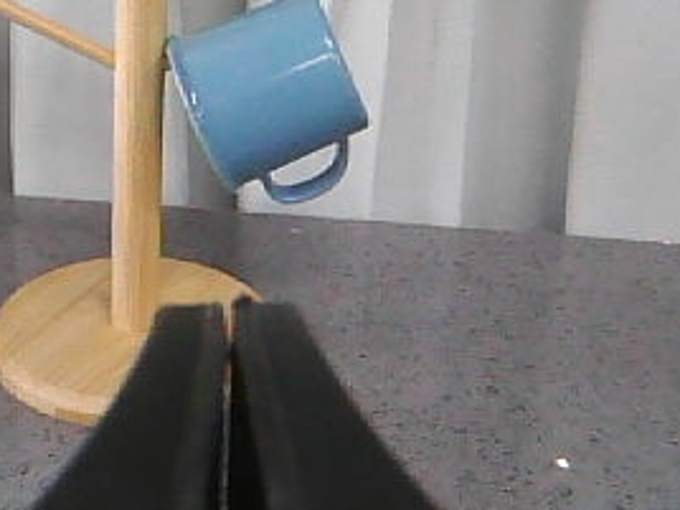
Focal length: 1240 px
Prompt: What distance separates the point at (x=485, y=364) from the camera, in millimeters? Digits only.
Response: 579

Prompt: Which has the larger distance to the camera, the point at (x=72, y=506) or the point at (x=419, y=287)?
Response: point at (x=419, y=287)

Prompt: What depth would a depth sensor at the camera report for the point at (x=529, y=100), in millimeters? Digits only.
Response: 681

